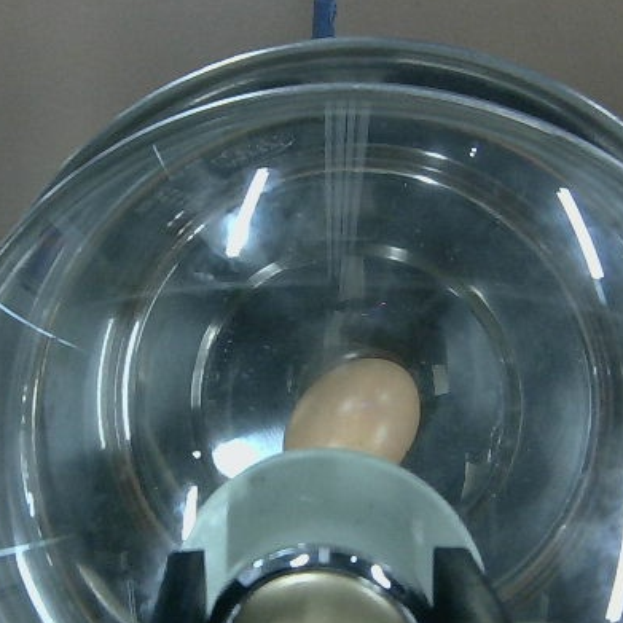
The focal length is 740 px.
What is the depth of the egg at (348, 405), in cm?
30.6
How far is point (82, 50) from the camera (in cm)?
34.8
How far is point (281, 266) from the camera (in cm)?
28.9
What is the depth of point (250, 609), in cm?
14.2
